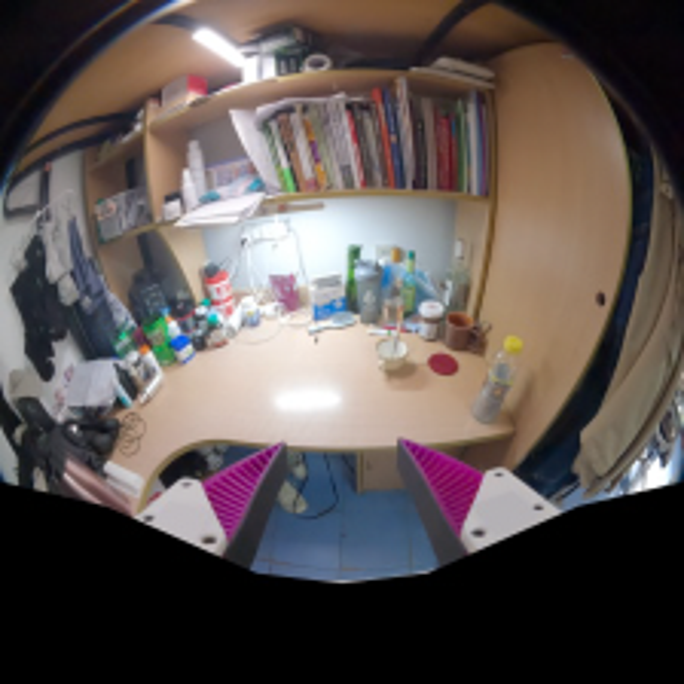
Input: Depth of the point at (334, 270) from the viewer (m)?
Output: 1.144 m
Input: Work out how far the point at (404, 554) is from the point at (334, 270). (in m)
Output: 1.323 m
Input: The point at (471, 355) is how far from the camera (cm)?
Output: 80.3 cm
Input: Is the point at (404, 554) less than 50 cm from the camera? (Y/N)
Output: N
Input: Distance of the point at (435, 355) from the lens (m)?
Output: 0.809 m
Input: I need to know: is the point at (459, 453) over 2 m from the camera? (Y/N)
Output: N
